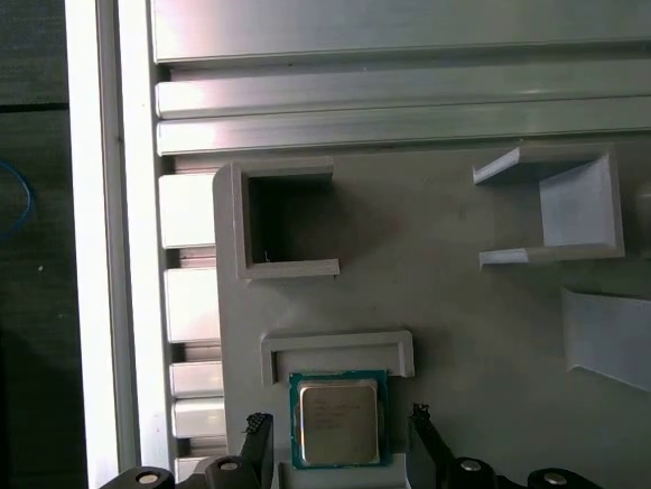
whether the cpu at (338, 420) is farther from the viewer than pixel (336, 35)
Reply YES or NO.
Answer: NO
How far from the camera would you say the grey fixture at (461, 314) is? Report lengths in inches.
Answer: 7.2in
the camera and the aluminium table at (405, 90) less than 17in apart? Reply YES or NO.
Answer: YES
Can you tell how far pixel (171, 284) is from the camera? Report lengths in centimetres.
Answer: 18.5cm
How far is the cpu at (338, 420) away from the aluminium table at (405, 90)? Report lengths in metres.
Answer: 0.138m
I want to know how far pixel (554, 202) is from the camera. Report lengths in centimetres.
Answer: 17.6cm
